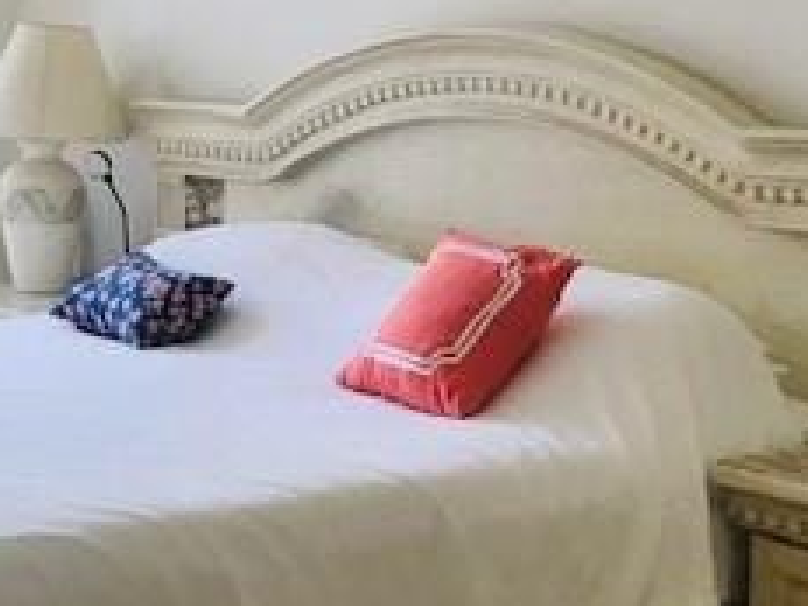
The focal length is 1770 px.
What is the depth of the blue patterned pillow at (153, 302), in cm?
360.7
